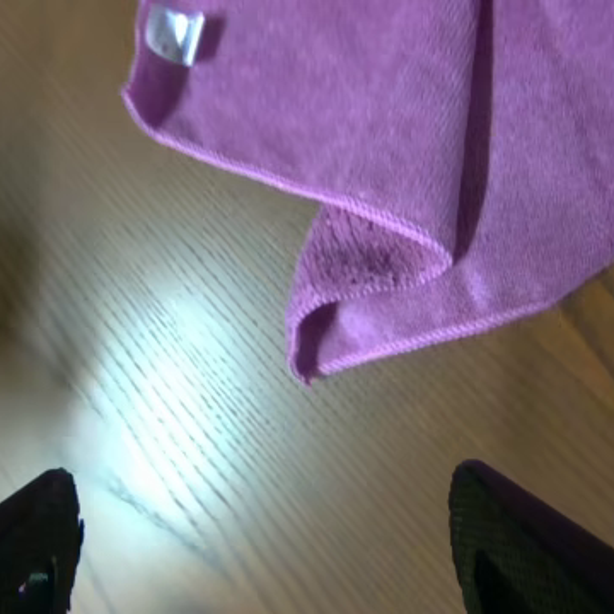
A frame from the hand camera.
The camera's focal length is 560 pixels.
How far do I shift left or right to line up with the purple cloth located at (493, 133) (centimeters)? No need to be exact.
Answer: right 9
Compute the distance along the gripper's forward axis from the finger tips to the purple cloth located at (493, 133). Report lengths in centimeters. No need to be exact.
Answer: 15
